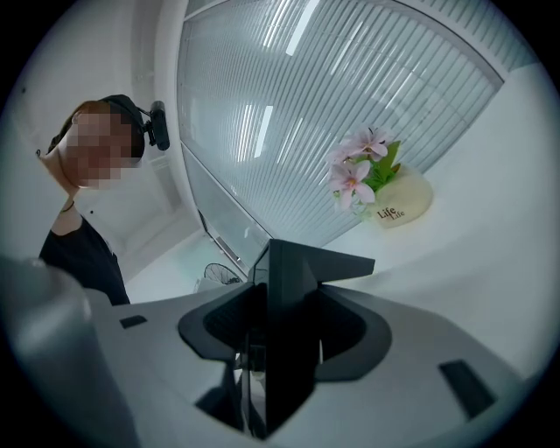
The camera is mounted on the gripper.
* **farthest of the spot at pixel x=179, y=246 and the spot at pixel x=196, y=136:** The spot at pixel x=179, y=246.
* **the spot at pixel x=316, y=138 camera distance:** 37 cm.
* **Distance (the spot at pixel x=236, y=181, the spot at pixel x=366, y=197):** 76 cm.
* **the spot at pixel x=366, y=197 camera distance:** 15 cm.
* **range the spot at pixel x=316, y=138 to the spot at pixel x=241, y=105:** 37 cm.
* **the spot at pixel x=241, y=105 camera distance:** 45 cm.
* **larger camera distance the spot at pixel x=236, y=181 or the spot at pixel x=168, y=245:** The spot at pixel x=168, y=245.
